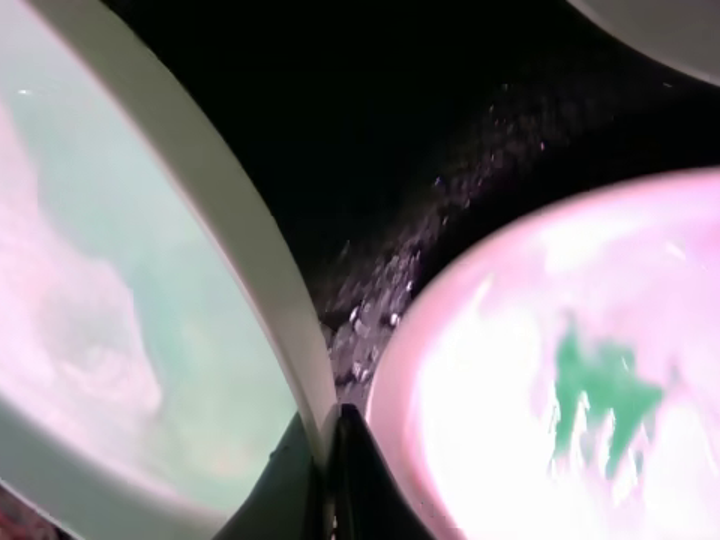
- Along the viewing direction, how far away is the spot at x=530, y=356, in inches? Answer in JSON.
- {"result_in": 5.8}
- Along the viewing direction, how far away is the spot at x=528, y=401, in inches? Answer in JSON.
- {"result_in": 6.1}
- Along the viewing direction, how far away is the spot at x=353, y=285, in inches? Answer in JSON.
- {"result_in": 6.5}
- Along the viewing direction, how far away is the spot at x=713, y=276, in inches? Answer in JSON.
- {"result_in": 4.9}
